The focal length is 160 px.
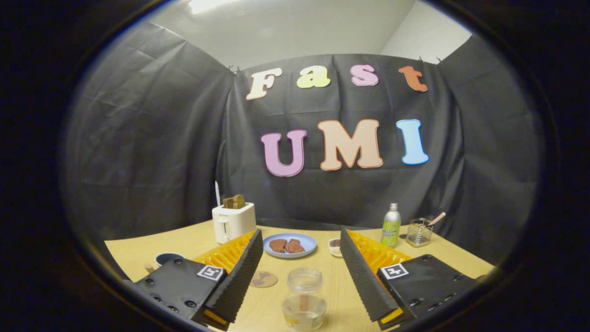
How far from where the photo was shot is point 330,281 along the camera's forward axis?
1.004 feet

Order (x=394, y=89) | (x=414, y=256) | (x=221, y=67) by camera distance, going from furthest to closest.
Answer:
1. (x=221, y=67)
2. (x=394, y=89)
3. (x=414, y=256)

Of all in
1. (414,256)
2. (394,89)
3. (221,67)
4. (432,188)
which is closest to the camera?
(414,256)

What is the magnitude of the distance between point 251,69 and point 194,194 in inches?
49.18

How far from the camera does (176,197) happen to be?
2.301 feet

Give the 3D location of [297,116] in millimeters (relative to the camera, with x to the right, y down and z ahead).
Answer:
(15, -352, 970)

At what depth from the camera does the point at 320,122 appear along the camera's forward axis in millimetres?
912

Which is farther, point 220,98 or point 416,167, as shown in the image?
point 220,98

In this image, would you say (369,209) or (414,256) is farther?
(369,209)

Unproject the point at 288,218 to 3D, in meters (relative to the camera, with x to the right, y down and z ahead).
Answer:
(-0.047, 0.378, 0.977)

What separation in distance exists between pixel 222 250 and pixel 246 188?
103.6 cm

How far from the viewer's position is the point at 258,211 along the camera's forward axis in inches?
41.20

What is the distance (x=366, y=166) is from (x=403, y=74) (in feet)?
2.613

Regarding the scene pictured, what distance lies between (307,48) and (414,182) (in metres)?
1.625

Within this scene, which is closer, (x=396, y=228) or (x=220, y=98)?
(x=396, y=228)

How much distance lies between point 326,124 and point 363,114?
0.229 meters

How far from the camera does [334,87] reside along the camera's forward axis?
0.891 m

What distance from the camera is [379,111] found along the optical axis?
79.2cm

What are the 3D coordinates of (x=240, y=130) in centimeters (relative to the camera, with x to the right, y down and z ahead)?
(-40.8, -29.9, 112.6)

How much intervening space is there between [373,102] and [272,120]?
25.91 inches

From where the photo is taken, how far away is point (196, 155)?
0.900 m

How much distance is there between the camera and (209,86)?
97.0 cm

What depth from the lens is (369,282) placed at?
5.8 cm
